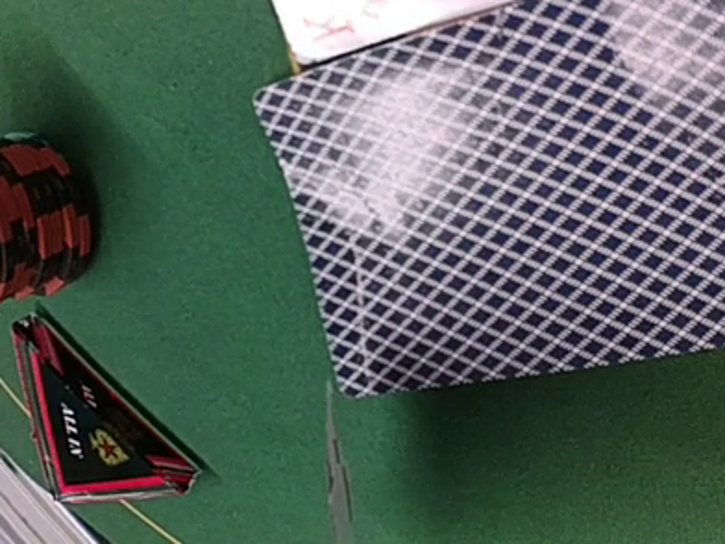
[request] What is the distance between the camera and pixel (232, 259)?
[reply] 0.130 metres
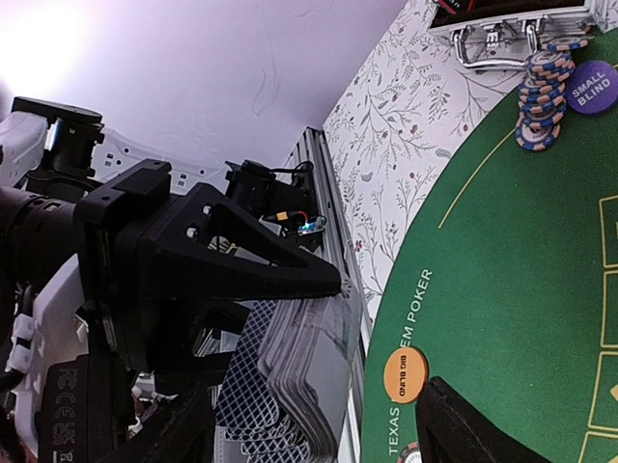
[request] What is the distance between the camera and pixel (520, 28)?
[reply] 0.206 metres
